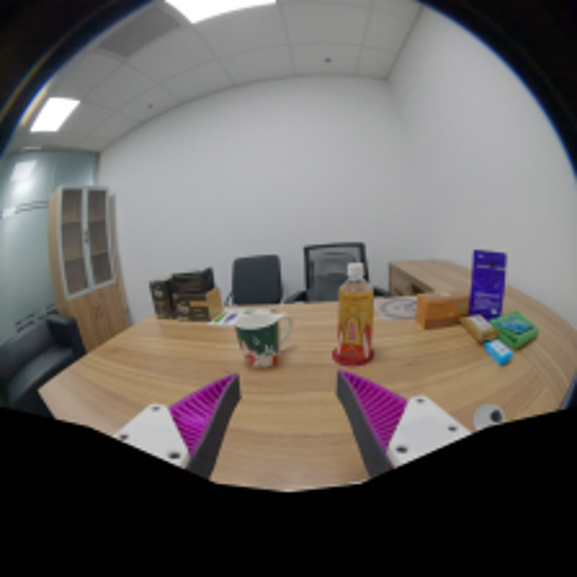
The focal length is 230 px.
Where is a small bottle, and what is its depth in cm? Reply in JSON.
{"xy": [356, 297], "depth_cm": 37.8}
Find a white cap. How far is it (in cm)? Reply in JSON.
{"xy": [356, 269], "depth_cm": 37.7}
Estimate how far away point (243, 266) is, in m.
1.69
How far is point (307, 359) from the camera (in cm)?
43.7
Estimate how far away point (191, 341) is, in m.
0.55
